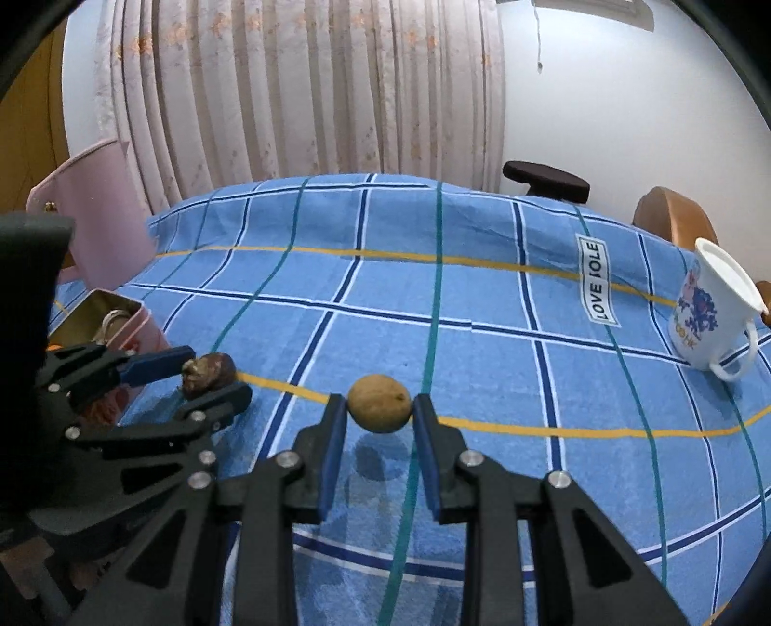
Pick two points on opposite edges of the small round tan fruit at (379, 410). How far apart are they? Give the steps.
Actual size ≈ 2.4 cm
Edges: (379, 374), (379, 433)
Size in pixels = 433 − 374 = 59 px
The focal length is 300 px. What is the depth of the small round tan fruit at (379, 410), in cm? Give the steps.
Depth = focal length × actual size ÷ size in pixels = 300 × 2.4 ÷ 59 = 12.2 cm
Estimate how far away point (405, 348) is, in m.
0.189
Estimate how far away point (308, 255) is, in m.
0.283
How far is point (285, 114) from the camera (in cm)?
89.6
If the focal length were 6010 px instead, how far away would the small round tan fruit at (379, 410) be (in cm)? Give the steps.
Depth = focal length × actual size ÷ size in pixels = 6010 × 2.4 ÷ 59 = 244.5 cm
